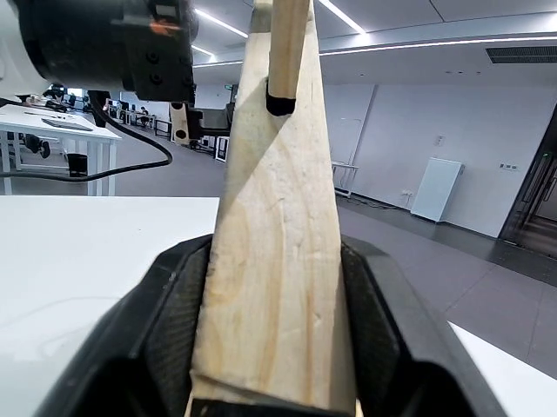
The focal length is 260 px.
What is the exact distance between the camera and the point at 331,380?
6.6 cm

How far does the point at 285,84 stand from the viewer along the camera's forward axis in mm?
91

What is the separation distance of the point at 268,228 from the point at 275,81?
0.168 ft

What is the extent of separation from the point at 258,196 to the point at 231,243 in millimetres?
18

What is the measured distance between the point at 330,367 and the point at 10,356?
0.990 feet

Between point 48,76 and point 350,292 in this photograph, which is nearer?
point 350,292

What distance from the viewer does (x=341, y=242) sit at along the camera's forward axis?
0.083m

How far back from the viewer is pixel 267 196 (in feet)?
0.278

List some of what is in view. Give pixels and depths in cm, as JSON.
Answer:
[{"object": "leg", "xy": [276, 260], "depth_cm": 7.7}]

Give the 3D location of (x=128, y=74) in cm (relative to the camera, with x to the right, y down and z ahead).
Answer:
(-8.8, -8.8, 15.6)

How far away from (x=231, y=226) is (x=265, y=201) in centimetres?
1.3

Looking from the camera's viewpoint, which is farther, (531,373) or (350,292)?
(531,373)

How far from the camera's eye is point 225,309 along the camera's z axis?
2.78 inches

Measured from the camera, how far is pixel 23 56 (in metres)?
0.142

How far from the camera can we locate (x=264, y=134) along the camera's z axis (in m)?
0.093

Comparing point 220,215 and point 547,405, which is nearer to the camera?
point 220,215

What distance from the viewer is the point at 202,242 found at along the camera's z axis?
0.080m

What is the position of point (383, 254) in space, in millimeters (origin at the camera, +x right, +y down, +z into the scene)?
(29, 9, 73)
